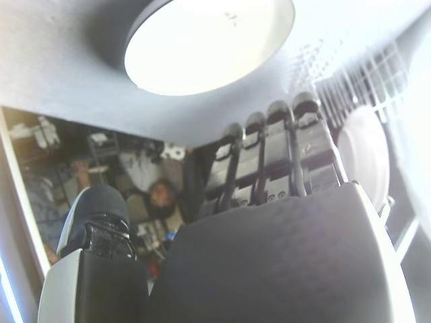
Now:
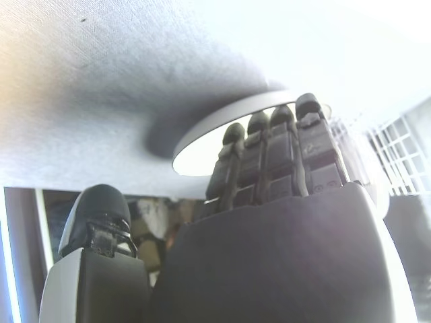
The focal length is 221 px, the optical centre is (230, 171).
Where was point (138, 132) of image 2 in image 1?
[80, 24]
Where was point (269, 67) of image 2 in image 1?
out of view
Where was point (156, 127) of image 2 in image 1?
[100, 17]
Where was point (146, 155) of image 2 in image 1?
[100, 64]
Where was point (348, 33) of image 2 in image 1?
out of view
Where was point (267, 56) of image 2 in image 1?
out of view
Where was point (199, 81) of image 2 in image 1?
out of view
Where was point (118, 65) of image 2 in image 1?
out of view
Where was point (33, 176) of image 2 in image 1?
out of view
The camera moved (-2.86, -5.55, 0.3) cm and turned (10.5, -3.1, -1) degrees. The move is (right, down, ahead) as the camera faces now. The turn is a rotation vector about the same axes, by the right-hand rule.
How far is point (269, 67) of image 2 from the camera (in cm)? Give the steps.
Match in image 1: out of view, so can't triangulate
Estimated depth ≈ 17.8 cm
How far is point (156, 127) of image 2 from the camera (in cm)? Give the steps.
Match in image 1: (100, 17)
Lens distortion: small
Corrected for the turn = (100, 17) rotated by (-10.5, 3.1, 1) degrees = (129, 72)
Shift in y = 72 - 127 = -55 px
Pixels from centre = 72 - 171 = -99 px
Depth = (focal length · move down - pixels from centre · move ahead) / shift = (221 · (-5.55) - (-99) · 0.3) / (-55) = (-1226.55 - (-29.7)) / (-55) = -1196.85 / (-55) = 21.8 cm
